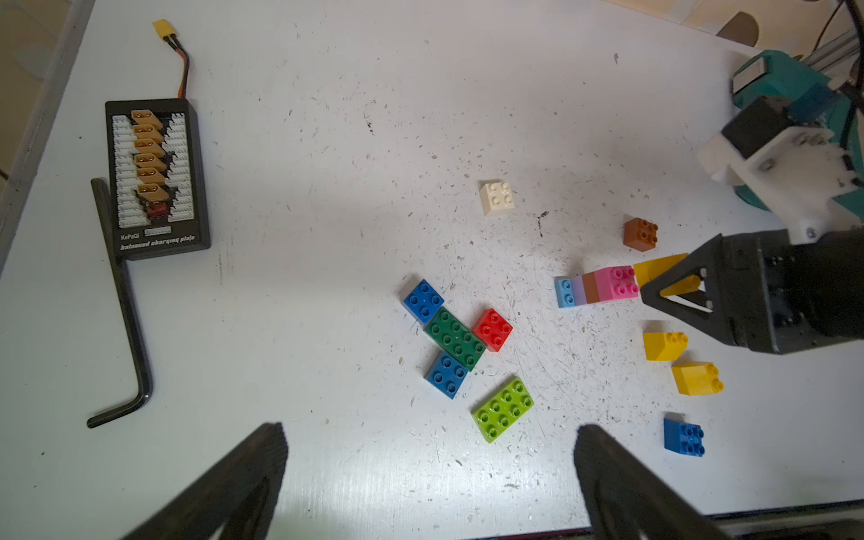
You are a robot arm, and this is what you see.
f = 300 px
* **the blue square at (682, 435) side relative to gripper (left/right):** right
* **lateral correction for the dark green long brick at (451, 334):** right
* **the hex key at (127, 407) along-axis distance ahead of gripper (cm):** 11
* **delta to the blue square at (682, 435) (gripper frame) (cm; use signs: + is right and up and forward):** 29, -22, 16
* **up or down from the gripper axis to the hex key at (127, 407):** down
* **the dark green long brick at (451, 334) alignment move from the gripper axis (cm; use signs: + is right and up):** 2, -11
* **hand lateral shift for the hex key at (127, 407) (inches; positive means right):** -10
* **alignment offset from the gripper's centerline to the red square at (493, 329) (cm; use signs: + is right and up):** 7, -11
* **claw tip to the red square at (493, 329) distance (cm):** 23
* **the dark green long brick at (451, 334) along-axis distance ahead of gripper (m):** 0.19
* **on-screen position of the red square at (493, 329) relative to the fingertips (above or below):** above
